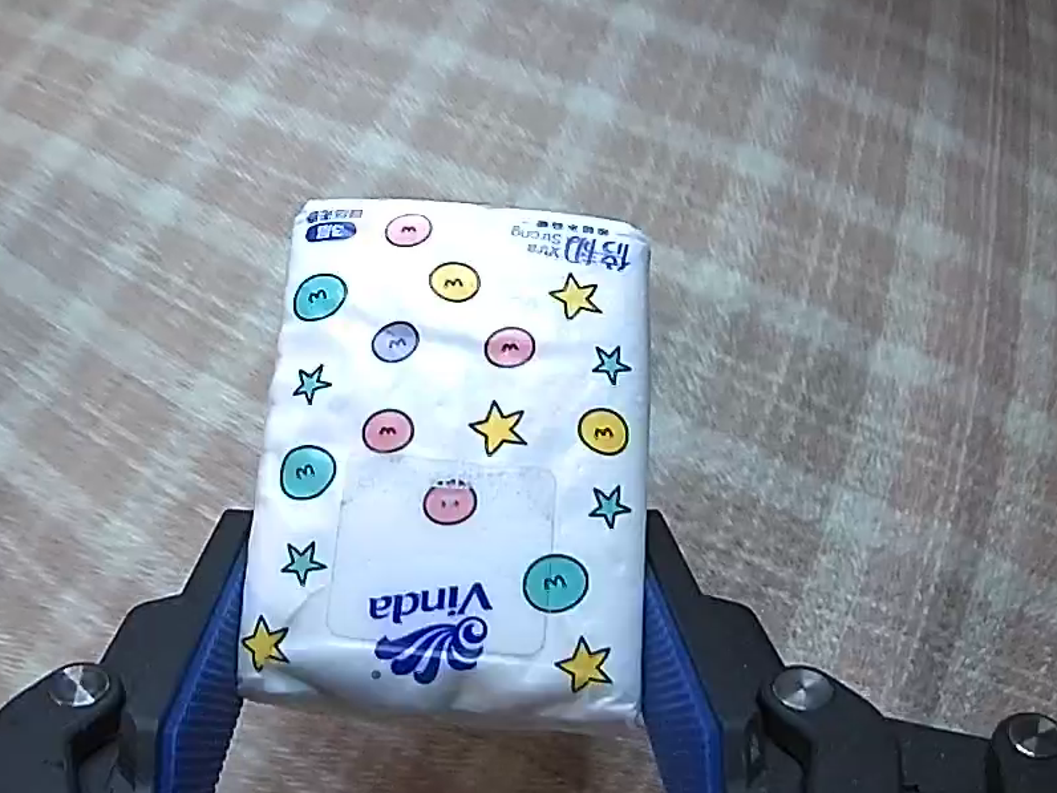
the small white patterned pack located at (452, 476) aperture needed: 4.9 centimeters
